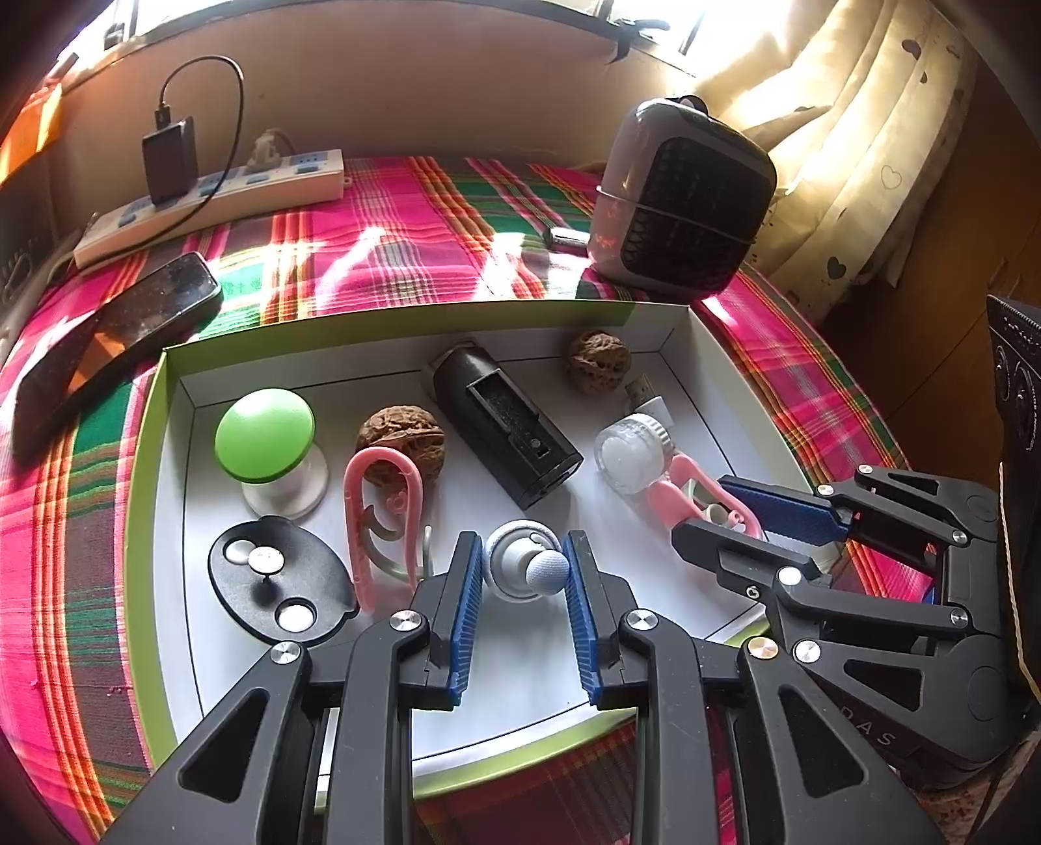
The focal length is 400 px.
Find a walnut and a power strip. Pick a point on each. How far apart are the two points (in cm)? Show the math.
Walnut: at (598, 359), depth: about 16.4 cm
Power strip: at (309, 177), depth: about 22.2 cm
Offset across the image: about 25.2 cm
Depth offset = 22.2 - 16.4 = 5.8 cm
Straight-line distance = sqrt(offset across the image^2 + depth offset^2) = sqrt(25.2^2 + 5.8^2) = 25.9 cm
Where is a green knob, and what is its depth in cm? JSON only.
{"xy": [265, 432], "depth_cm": 10.1}
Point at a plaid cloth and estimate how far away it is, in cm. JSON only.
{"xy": [417, 230], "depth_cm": 24.1}
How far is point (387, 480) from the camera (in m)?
0.12
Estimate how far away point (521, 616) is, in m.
0.12
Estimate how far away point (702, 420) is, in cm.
19.4
